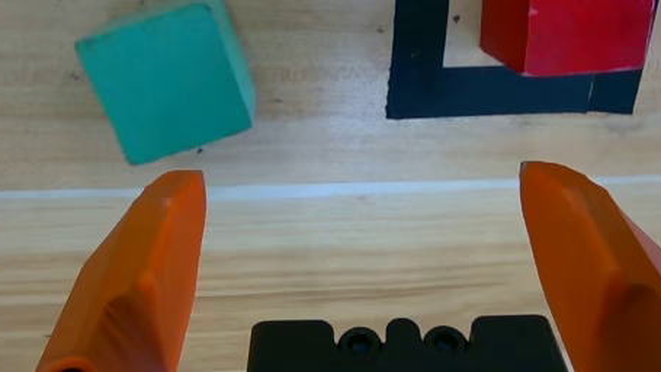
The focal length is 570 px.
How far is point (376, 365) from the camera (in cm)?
7.4
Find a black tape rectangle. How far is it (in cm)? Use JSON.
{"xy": [424, 21], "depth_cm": 20.8}
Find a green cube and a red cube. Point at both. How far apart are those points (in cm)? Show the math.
Green cube: pixel (166, 79), depth ≈ 16.5 cm
Red cube: pixel (570, 2), depth ≈ 16.8 cm
Offset in the image plane ≈ 12.0 cm
Depth offset = 16.8 − 16.5 = 0.3 cm
Distance = √(offset in the image plane² + depth offset²) = √(12.0² + 0.3²) = 12.0 cm
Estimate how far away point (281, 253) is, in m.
0.238
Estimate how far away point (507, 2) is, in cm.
18.4
